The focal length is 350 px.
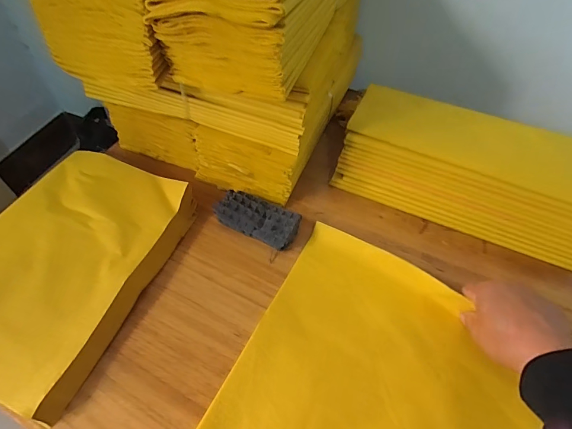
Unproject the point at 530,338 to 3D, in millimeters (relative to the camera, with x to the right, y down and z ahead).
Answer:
(202, 104, 308)

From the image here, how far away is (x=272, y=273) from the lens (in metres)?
0.432

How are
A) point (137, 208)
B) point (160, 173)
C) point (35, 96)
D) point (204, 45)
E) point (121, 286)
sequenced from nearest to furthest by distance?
point (204, 45)
point (121, 286)
point (137, 208)
point (160, 173)
point (35, 96)

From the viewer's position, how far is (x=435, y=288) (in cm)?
40.1

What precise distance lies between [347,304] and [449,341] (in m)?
0.109

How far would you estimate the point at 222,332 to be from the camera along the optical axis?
1.255 ft

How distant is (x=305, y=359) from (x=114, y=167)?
14.30 inches

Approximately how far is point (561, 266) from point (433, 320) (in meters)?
0.202

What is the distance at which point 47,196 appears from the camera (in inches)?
17.54

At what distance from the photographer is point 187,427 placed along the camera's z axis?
0.330 meters

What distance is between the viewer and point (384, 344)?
0.376 meters

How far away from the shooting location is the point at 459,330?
1.265 ft

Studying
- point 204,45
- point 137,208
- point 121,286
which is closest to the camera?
point 204,45

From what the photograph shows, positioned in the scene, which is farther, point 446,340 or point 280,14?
point 446,340

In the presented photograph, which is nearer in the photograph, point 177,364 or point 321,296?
point 177,364

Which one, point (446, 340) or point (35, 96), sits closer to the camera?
point (446, 340)

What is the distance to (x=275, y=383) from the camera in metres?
0.352

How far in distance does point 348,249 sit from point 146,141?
1.090 feet

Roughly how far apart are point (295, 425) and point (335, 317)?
0.112 meters

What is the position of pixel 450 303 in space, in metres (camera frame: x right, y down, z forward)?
(0.177, 0.098, 0.397)

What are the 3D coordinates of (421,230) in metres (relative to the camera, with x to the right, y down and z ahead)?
(0.178, 0.021, 0.485)

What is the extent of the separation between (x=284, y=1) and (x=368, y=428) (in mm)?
386

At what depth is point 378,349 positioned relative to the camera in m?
0.373
